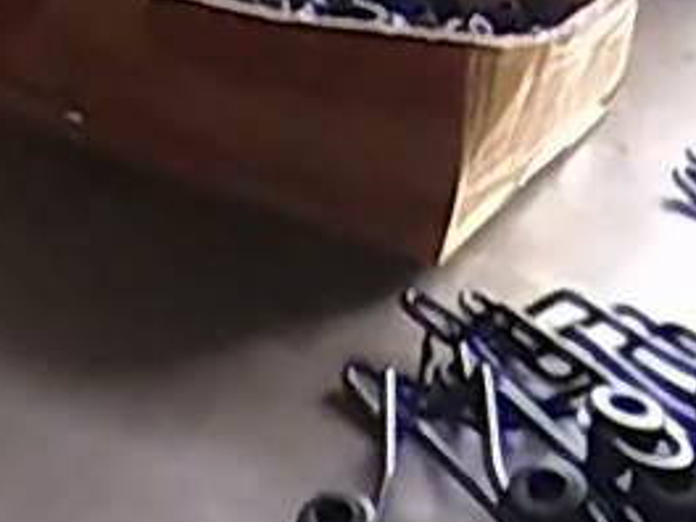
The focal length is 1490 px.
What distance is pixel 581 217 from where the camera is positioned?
898mm

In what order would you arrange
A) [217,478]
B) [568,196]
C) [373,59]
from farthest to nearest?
[568,196], [373,59], [217,478]

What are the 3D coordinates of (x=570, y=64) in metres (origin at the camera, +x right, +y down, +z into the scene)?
(0.125, -0.111, 0.860)

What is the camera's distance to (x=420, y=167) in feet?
2.576

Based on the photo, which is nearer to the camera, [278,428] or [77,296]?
[278,428]

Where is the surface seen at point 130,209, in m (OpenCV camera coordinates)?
(-0.120, -0.028, 0.820)

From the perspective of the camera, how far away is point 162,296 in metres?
0.819

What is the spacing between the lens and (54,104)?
842 millimetres

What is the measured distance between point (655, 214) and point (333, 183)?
0.744ft

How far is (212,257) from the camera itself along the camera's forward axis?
0.827m

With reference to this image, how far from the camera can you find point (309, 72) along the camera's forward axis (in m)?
0.774

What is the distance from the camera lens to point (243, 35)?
30.59 inches

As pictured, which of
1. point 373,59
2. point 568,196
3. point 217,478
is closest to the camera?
point 217,478

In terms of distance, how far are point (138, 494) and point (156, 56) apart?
0.857 feet

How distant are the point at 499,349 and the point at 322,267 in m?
0.112

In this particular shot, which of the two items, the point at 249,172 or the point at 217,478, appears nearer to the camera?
the point at 217,478

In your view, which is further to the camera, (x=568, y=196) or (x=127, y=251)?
(x=568, y=196)

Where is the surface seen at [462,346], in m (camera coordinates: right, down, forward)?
(0.056, 0.042, 0.743)

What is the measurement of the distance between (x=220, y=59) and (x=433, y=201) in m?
0.136

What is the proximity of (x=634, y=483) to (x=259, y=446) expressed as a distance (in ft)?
0.582

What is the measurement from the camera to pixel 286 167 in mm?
807

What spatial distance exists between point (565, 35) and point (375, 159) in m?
0.130

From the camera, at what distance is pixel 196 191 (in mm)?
823
